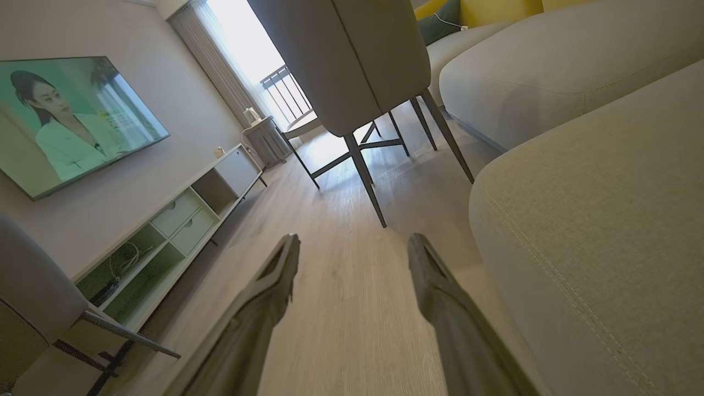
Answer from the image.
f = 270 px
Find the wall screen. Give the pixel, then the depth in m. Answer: (71, 121), 1.71 m
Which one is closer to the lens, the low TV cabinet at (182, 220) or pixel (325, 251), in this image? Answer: Pixel (325, 251).
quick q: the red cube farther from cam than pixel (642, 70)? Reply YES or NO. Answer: No red cube in view.
